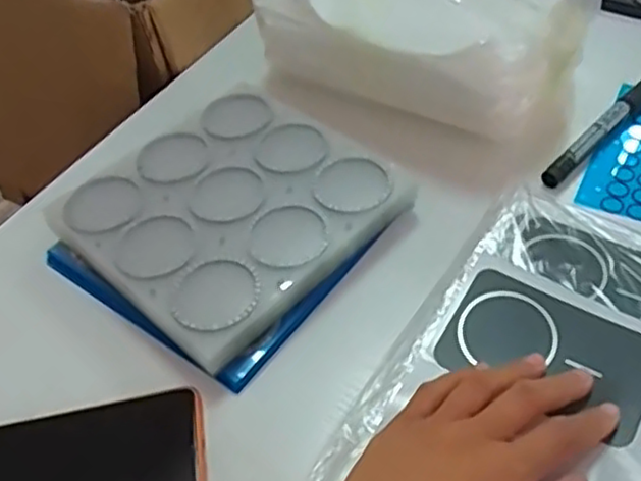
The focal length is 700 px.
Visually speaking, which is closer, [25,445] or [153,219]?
[25,445]

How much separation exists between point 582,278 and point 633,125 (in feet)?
0.54

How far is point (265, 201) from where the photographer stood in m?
0.45

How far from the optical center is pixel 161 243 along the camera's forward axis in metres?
0.43

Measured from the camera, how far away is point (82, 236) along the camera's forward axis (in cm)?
44.9

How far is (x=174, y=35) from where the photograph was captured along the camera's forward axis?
1.968ft

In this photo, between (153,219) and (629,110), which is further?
(629,110)

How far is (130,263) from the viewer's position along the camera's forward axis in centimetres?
43.0

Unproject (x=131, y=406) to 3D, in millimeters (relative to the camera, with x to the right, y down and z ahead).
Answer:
(-102, 90, 388)

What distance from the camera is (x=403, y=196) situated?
0.45m

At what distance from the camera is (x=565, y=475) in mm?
318

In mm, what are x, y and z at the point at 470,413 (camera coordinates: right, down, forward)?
(71, 82, 330)

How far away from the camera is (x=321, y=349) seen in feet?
1.40

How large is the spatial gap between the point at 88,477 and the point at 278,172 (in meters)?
0.21

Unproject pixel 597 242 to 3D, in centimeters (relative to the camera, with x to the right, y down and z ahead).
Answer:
(17.1, 0.1, 42.5)

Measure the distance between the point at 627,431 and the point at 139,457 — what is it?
0.26m

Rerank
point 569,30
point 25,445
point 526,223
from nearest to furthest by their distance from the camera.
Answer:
point 25,445
point 526,223
point 569,30

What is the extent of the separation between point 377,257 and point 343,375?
79mm

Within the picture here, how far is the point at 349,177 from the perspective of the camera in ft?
1.50

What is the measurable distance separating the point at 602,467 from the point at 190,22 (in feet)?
1.56

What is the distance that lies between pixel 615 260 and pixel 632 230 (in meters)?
0.03

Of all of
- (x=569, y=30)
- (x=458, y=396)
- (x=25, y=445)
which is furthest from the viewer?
(x=569, y=30)

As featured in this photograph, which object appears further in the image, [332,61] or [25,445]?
[332,61]
